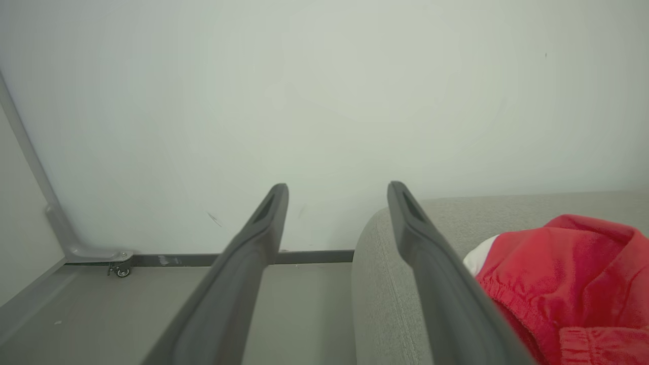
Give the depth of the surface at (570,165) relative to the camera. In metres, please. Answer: That's 0.663 metres.
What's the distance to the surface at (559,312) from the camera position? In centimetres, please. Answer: The camera is 17.7 centimetres from the surface at (559,312).
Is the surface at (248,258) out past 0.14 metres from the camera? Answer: No
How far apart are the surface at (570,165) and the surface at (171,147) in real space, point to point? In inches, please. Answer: 42.9 inches
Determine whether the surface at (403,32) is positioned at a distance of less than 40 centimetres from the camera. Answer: No
